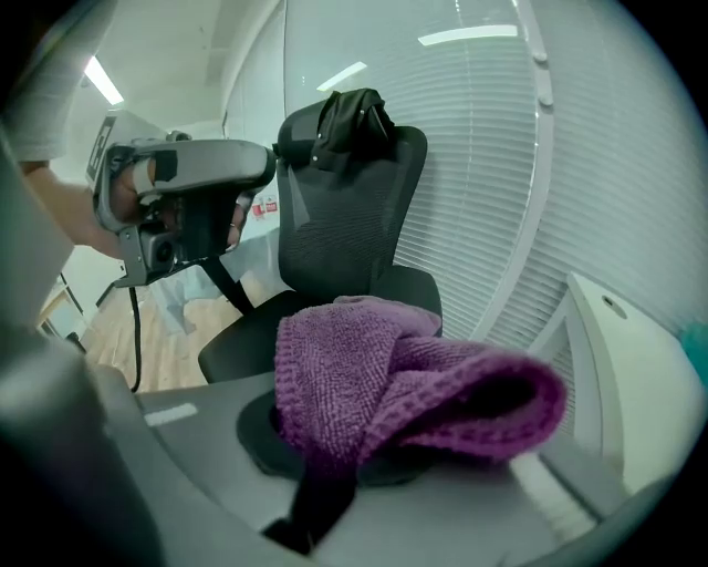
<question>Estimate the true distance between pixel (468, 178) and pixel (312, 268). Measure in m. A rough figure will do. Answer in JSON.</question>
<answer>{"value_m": 0.55}</answer>
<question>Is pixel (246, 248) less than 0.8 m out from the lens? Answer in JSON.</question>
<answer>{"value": true}</answer>
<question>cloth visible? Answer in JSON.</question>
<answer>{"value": true}</answer>
